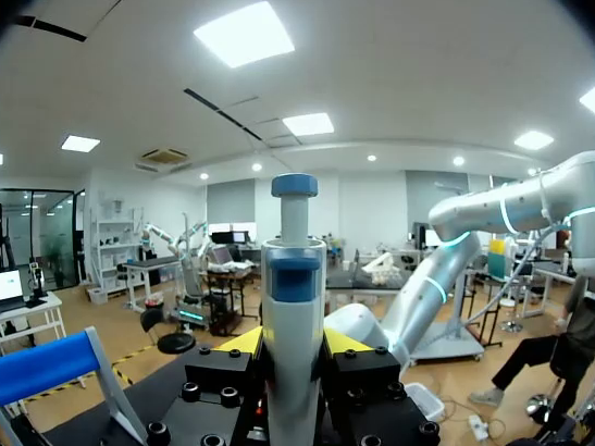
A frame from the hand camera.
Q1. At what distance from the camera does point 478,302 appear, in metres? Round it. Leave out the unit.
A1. 2.8

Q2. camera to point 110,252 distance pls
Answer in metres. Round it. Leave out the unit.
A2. 3.5

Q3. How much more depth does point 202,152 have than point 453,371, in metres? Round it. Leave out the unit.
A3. 2.5

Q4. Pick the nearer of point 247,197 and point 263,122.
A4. point 263,122

